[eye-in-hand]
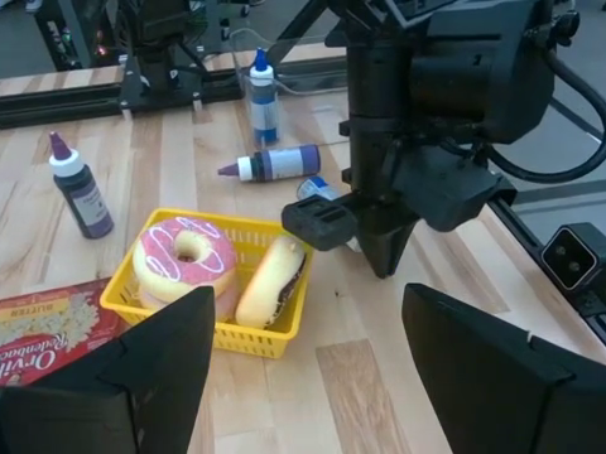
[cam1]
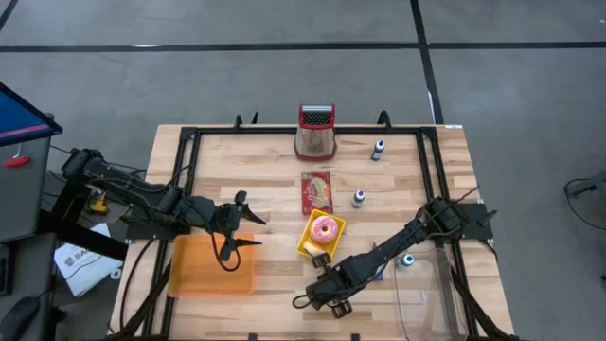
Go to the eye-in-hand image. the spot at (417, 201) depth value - 0.296 metres
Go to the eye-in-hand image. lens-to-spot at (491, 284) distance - 0.393 metres
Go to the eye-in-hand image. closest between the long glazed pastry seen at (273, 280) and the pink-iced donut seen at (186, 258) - the long glazed pastry
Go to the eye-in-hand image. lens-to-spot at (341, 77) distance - 0.680 metres
